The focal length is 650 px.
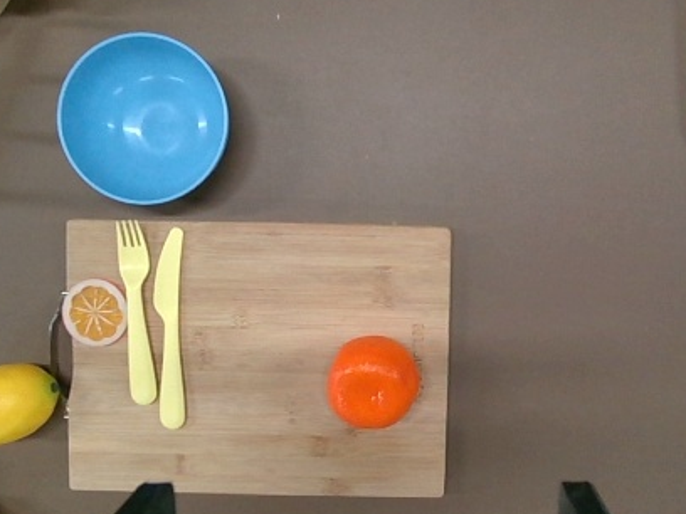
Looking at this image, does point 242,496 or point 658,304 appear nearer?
point 658,304

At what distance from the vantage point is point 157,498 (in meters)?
0.146

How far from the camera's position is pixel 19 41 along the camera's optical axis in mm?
589

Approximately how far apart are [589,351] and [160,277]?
14.95 inches

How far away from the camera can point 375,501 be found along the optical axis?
0.587 m

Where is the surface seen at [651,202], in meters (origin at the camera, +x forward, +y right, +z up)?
(0.550, 0.272, 0.048)

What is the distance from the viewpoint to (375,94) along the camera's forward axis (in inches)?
22.27

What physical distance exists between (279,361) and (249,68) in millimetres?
256

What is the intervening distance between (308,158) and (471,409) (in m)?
0.265

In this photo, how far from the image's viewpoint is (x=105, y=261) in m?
0.580

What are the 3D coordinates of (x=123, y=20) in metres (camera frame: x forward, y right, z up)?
(0.580, -0.188, 0.204)

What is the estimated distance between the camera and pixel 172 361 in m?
0.578

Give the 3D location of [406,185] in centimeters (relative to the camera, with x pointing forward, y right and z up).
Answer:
(56.8, 5.6, 6.2)

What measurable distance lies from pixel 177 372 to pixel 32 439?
5.97 inches

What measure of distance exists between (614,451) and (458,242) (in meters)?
0.236

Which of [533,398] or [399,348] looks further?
[533,398]

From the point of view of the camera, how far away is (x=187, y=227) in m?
0.574

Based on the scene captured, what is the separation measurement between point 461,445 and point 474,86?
1.047 feet

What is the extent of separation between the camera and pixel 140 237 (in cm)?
57.3

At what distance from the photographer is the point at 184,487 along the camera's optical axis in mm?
589

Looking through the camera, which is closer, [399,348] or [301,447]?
[399,348]
